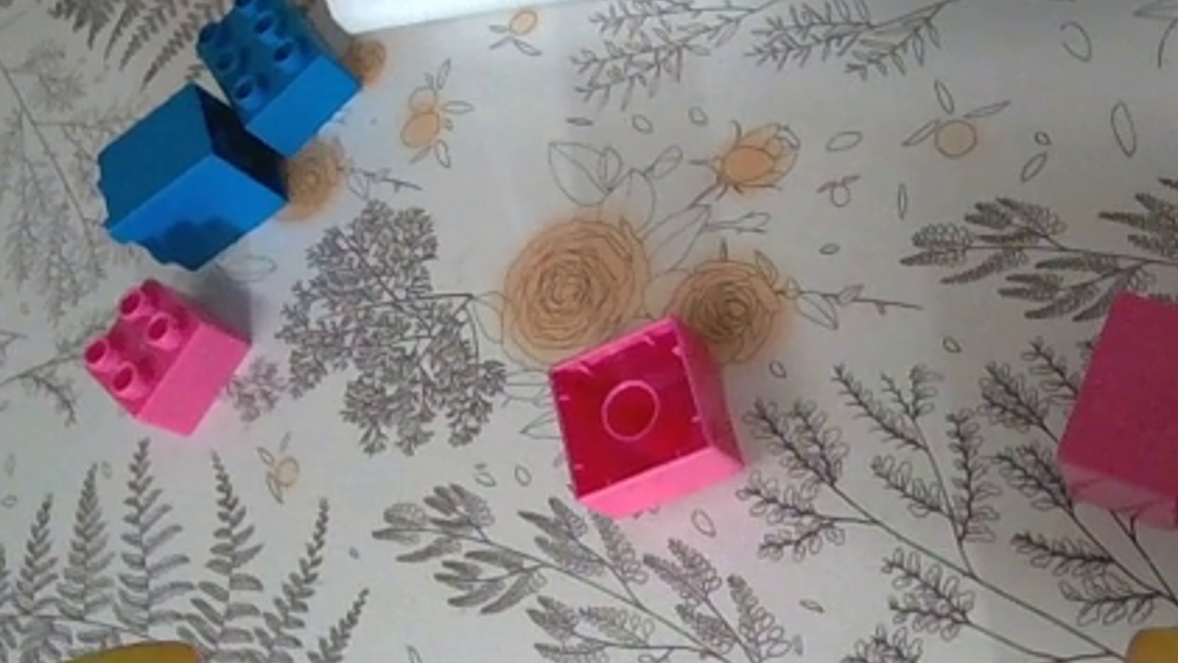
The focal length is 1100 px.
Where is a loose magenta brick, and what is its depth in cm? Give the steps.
Position in the image: (644, 412)
Edge pixels: (619, 339), (666, 503)
Apparent size = √((666 − 619)² + (503 − 339)²) = 171 px
Actual size ≈ 3.6 cm
Depth = focal length × actual size ÷ apparent size = 1100 × 3.6 ÷ 171 = 23.2 cm
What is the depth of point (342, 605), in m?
0.264
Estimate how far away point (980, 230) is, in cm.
23.4
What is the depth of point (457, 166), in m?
0.304
